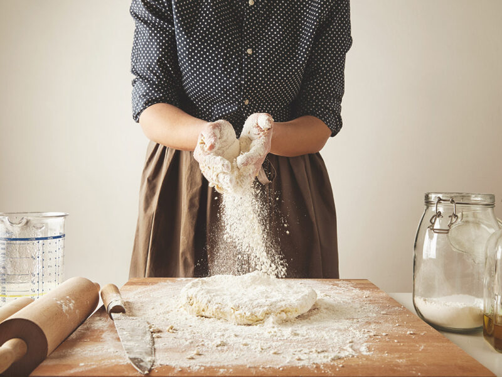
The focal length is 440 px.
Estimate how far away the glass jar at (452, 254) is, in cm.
78.5
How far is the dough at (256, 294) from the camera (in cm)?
83.3
